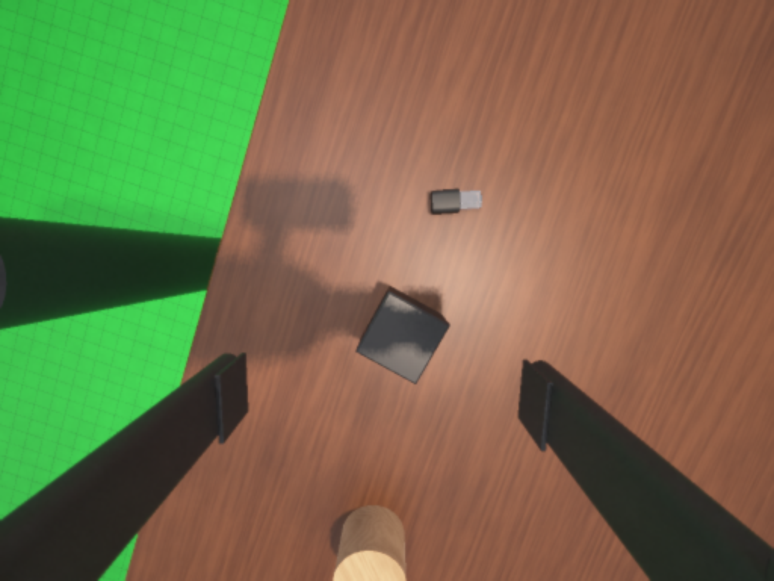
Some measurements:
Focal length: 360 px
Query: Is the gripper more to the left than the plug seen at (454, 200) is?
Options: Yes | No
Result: Yes
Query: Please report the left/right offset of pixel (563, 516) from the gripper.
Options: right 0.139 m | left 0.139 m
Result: right 0.139 m
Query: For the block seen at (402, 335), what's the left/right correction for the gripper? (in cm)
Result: Right 1.1 cm.
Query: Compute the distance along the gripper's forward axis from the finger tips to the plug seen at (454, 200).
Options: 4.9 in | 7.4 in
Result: 4.9 in
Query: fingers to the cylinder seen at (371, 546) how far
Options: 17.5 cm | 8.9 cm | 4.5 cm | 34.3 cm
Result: 17.5 cm
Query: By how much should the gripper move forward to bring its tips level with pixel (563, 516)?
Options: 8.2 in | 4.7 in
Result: 4.7 in
